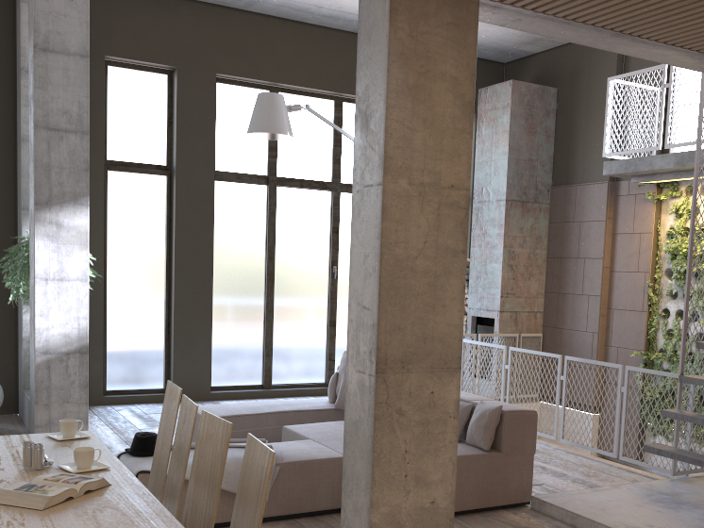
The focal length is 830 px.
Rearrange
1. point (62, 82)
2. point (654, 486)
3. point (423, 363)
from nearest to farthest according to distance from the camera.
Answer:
point (423, 363), point (654, 486), point (62, 82)

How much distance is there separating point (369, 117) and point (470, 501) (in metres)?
3.21

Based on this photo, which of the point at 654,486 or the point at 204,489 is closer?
the point at 204,489

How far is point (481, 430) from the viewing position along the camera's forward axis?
6.25m

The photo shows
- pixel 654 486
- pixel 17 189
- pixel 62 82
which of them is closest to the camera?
pixel 654 486

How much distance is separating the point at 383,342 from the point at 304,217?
7854 mm

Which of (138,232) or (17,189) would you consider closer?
(17,189)

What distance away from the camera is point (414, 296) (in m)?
4.25

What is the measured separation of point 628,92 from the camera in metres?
10.2

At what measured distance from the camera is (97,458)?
12.6ft

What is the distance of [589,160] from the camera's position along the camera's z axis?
11.4 meters

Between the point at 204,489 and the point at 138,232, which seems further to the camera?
the point at 138,232

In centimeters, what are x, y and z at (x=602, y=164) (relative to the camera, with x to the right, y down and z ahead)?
(336, -133, 1112)

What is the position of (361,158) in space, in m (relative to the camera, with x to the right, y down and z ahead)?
(0.05, -0.54, 4.36)

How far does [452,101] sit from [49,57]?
5342 mm

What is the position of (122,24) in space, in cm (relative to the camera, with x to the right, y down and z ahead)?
(-276, -286, 1059)

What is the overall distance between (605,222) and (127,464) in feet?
24.6

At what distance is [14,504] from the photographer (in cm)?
319

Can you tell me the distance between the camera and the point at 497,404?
6.51 metres

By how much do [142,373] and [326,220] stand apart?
3361 millimetres

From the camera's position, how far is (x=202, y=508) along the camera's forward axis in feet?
11.5

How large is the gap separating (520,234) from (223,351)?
14.7 feet

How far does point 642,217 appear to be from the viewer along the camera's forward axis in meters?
10.6
